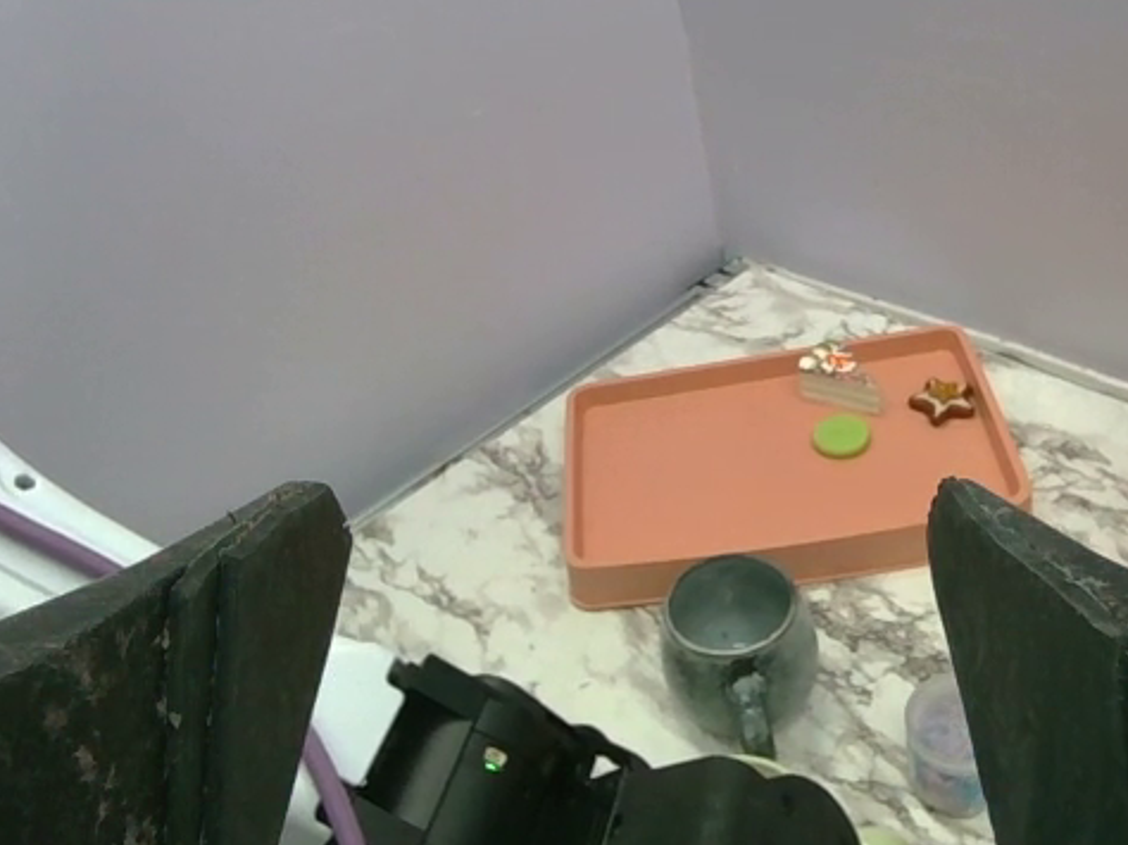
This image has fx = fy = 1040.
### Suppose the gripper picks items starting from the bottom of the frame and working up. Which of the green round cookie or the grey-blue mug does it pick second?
the green round cookie

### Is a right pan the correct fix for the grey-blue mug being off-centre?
yes

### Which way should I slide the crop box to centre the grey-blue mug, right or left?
right

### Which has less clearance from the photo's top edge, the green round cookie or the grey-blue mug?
the green round cookie

